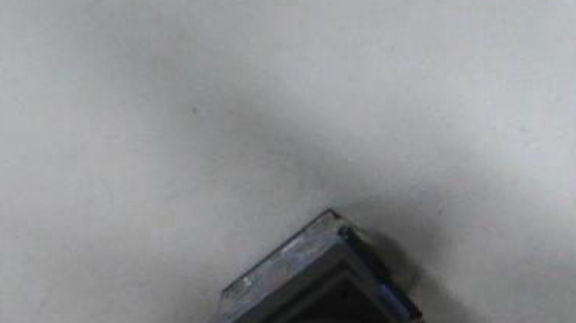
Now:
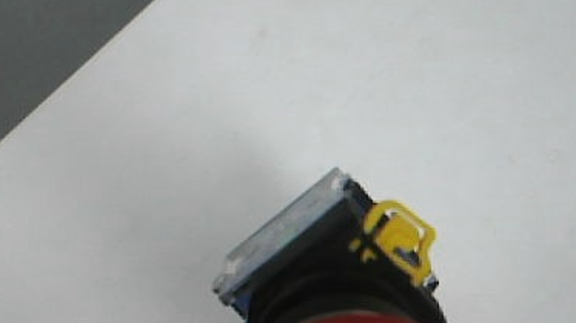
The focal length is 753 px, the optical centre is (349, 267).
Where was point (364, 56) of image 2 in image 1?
out of view
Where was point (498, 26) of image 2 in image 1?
out of view
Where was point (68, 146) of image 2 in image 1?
out of view
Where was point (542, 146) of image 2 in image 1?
out of view
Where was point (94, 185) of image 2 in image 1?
out of view
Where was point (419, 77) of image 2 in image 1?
out of view
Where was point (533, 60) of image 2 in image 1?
out of view
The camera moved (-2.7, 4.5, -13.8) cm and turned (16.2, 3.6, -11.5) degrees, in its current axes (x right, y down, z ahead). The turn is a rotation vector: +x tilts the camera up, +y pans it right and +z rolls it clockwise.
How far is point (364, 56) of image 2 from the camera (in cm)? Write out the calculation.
Same point in image 1: out of view, so can't triangulate
Estimated depth ≈ 29.7 cm
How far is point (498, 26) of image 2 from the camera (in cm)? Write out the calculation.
Same point in image 1: out of view, so can't triangulate
Estimated depth ≈ 30.1 cm
